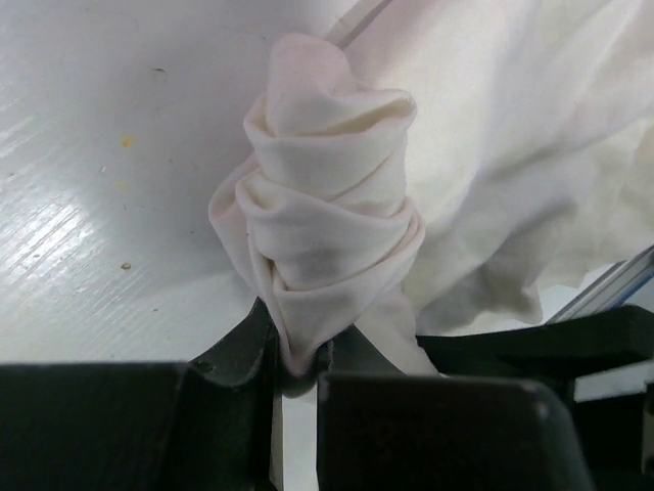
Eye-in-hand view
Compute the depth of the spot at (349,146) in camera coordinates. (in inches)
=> 4 inches
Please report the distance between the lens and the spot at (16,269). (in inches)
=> 5 inches
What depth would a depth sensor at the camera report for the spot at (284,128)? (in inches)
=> 4 inches
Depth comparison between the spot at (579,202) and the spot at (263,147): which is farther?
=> the spot at (579,202)
